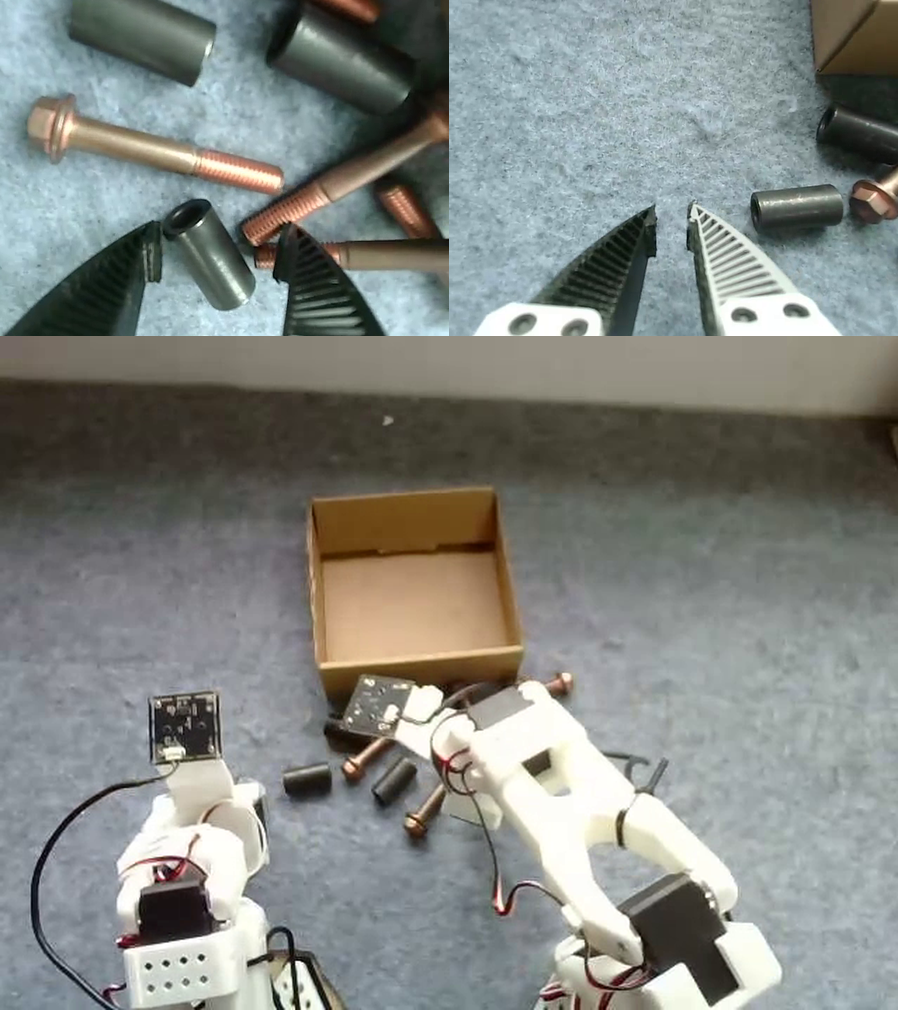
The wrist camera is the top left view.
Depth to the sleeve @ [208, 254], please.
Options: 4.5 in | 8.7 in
4.5 in
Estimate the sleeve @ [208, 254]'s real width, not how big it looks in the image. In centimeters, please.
1.6 cm
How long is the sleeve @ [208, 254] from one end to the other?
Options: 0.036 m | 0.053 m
0.036 m
